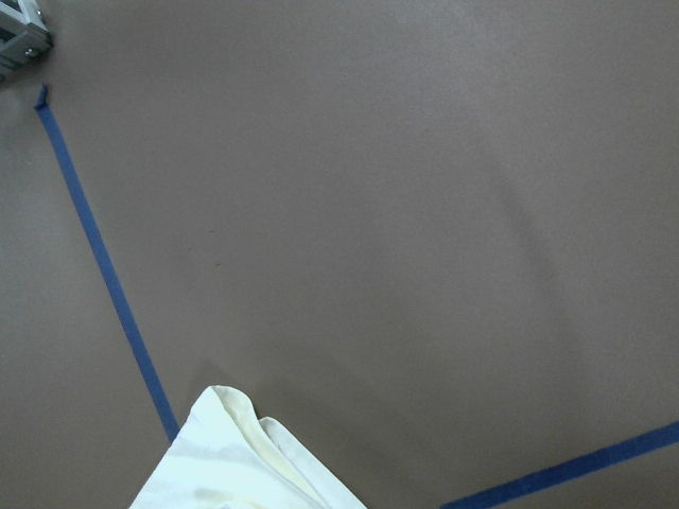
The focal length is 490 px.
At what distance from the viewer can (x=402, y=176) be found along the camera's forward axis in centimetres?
28.8

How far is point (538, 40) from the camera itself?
0.27 metres

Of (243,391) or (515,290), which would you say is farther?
(243,391)

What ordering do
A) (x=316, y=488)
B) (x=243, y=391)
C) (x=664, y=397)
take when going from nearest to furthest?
(x=664, y=397) < (x=316, y=488) < (x=243, y=391)

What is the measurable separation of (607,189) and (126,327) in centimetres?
30.4

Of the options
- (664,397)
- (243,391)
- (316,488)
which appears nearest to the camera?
(664,397)

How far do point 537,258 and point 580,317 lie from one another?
39mm

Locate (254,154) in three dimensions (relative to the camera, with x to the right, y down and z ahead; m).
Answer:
(-0.055, -0.062, 0.309)

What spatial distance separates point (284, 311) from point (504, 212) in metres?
0.14

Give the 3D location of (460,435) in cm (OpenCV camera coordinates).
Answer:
(6.7, 10.3, 27.6)

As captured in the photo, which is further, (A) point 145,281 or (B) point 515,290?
(A) point 145,281

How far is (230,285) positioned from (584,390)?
0.697 ft

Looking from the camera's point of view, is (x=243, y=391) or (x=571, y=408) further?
(x=243, y=391)

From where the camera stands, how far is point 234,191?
311 millimetres

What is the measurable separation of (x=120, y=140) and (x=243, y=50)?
4.06 inches

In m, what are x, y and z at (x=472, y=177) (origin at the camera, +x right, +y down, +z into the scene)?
(0.075, -0.043, 0.279)

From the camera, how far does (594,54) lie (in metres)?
0.27

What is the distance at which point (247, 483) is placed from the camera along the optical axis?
0.967 ft

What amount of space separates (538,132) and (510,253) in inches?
2.72

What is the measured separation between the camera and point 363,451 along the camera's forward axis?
28.7 cm

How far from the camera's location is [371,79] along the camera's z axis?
11.54 inches

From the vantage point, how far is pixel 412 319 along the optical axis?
0.28 metres

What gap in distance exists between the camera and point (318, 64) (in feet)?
0.99
